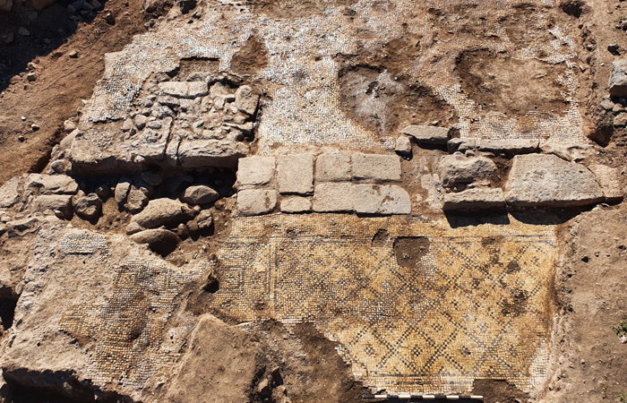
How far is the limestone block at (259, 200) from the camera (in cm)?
397.3
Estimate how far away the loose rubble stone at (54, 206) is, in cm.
418.4
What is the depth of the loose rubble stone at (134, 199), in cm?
418.8
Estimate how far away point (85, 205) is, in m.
4.199
